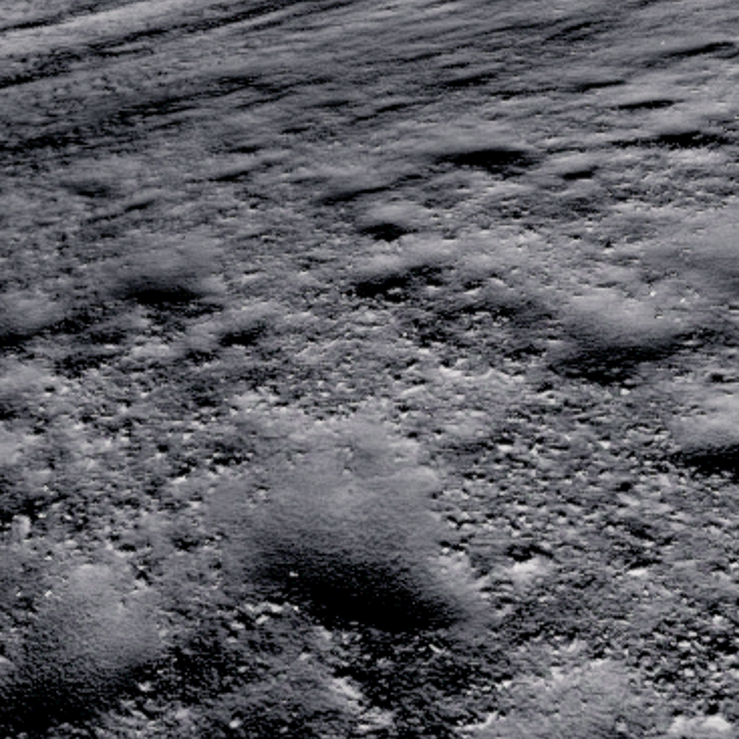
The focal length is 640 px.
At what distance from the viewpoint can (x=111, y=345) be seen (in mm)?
6023

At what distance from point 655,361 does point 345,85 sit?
8930 mm

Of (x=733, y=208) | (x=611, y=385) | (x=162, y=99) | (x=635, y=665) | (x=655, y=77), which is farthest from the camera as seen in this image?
(x=162, y=99)

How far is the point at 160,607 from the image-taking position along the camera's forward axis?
3839mm

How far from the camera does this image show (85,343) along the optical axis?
20.1ft

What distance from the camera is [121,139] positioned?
11.8 m

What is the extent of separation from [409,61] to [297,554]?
34.6 ft

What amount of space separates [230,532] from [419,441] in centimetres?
136

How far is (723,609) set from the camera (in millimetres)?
3286

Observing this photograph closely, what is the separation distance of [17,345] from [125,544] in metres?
3.16

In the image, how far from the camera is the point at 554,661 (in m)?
3.24

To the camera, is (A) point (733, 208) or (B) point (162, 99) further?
(B) point (162, 99)

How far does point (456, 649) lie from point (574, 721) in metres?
0.61

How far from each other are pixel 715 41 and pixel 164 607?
10.2 metres

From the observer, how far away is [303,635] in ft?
11.7

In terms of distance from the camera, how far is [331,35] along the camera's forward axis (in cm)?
1557

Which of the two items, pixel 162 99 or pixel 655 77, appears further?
pixel 162 99

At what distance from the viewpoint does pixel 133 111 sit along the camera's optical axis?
13521mm

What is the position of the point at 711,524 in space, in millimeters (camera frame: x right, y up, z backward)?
(1872, -829, -3634)

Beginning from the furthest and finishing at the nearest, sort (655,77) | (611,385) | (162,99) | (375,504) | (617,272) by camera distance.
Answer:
1. (162,99)
2. (655,77)
3. (617,272)
4. (611,385)
5. (375,504)

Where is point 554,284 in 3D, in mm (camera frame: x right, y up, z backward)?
(1606, 752, -5540)

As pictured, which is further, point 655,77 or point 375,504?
point 655,77

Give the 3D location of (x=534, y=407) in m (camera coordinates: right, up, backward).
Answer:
(1.14, -0.25, -4.51)
